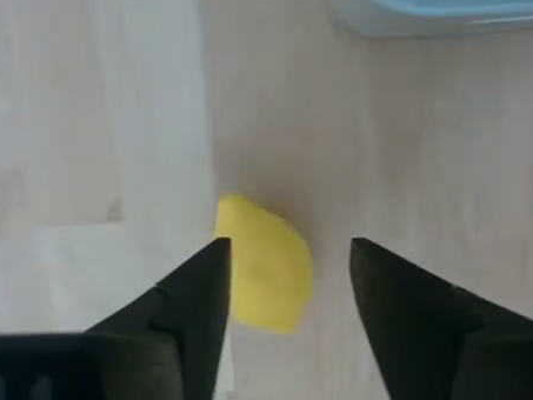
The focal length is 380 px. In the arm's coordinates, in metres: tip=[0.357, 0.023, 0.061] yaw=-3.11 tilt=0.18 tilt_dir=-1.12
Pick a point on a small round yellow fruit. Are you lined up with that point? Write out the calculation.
Small round yellow fruit: at (262, 265)
Spot straight below the gripper: (293, 207)
Gap right in the image ≈ -0.014 m
Gap up in the image ≈ -0.022 m
Image right, in the arm's axes = (cos(yaw), sin(yaw)) = (cos(-3.11), sin(-3.11)) = (-1.000, -0.032)
Image up, in the arm's axes = (-sin(yaw), cos(yaw)) = (0.032, -1.000)
Move = gap right * image right + gap up * image up = -0.014 * (-1.000, -0.032) + (-0.022) * (0.032, -1.000) = (0.013, 0.022) m
Goal = tip + move = (0.357, 0.023) + (0.013, 0.022) = (0.370, 0.045) m
Length of the move = sqrt(0.013^2 + 0.022^2) = 0.026 m
Lined up (within 0.02 m)? 0.026 >= 0.02, so no
